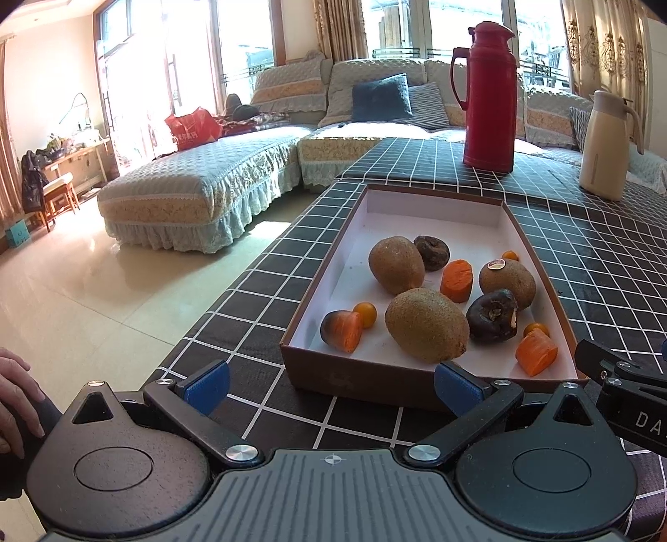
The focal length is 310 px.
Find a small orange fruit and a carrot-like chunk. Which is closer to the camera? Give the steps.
Small orange fruit: pixel (366, 314), depth ≈ 25.5 cm
Carrot-like chunk: pixel (343, 330), depth ≈ 22.4 cm
Compare the depths: 22.4 < 25.5
Closer: carrot-like chunk
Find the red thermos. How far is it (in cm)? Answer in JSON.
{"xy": [489, 98], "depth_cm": 55.6}
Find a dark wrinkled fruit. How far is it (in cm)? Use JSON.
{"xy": [493, 315], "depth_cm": 22.9}
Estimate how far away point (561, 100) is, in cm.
145.0
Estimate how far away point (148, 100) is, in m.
2.737
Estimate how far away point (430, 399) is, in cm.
18.4
